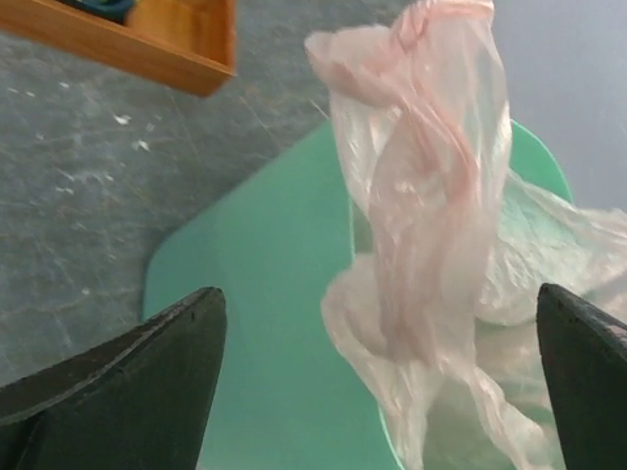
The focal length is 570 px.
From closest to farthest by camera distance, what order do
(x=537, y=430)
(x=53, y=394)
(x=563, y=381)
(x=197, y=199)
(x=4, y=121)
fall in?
(x=53, y=394) → (x=563, y=381) → (x=537, y=430) → (x=4, y=121) → (x=197, y=199)

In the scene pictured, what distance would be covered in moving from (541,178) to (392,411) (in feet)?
0.74

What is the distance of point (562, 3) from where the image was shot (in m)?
0.83

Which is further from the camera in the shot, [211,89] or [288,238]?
[211,89]

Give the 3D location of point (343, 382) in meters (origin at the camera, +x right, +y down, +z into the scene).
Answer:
(0.013, 0.061, 0.233)

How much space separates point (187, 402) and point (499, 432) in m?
0.15

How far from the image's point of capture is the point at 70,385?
0.296ft

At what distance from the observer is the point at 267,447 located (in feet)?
0.96

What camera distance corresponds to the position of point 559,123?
83.0cm

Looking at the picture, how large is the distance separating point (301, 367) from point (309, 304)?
1.17 inches

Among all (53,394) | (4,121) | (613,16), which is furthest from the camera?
(613,16)

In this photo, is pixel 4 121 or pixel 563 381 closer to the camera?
pixel 563 381

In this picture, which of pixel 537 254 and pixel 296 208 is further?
pixel 296 208

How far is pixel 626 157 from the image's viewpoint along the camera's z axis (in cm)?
75.0

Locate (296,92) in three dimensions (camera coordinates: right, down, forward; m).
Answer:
(-0.016, -0.149, 0.597)

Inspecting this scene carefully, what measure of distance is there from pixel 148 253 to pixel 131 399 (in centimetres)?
37.4

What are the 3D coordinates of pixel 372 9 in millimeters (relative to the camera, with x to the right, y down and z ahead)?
(77, -290, 721)

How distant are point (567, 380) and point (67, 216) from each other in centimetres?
38.9

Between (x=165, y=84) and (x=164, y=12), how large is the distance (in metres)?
0.07

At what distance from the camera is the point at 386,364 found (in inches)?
8.19

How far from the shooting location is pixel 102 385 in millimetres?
90

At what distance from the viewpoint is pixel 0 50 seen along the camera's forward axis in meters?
0.43

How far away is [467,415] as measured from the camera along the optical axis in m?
0.24
